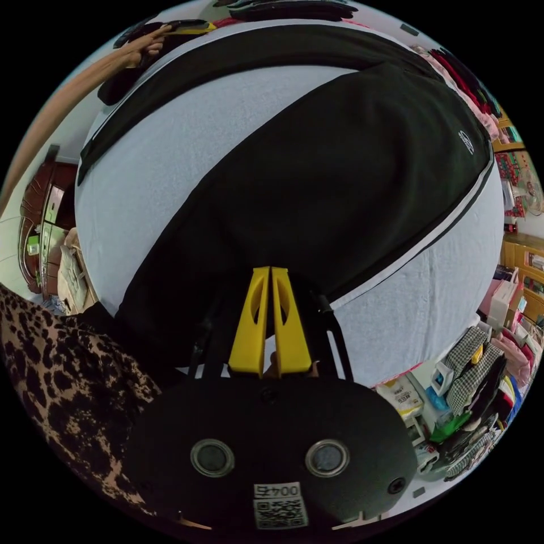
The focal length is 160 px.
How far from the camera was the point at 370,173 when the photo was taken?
12.9cm

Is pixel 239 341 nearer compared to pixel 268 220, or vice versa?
pixel 239 341

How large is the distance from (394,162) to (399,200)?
0.156 ft

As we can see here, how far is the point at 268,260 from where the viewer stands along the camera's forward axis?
16.2 centimetres

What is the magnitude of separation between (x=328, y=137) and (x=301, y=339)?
191 millimetres

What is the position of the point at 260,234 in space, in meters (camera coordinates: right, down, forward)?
(-0.014, -0.042, 0.157)

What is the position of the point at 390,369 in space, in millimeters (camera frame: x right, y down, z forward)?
(194, 155, 191)

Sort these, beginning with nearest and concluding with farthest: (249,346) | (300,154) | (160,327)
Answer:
(249,346) → (300,154) → (160,327)

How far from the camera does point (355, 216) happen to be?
14.3 centimetres

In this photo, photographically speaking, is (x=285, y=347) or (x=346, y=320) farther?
(x=346, y=320)

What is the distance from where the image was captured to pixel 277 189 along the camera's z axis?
0.145 meters

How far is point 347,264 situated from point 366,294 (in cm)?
5.0

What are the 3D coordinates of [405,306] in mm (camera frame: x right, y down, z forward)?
(179, 41, 168)

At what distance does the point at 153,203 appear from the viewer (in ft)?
0.528

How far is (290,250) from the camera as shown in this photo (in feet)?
0.519

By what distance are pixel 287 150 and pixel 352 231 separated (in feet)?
0.356

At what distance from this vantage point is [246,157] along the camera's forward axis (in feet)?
0.455

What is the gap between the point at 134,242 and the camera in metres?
0.176

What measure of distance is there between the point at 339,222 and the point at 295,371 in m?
0.141

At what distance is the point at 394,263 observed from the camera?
0.142 metres

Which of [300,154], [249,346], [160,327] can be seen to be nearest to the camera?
[249,346]

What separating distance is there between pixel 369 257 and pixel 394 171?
10.7cm
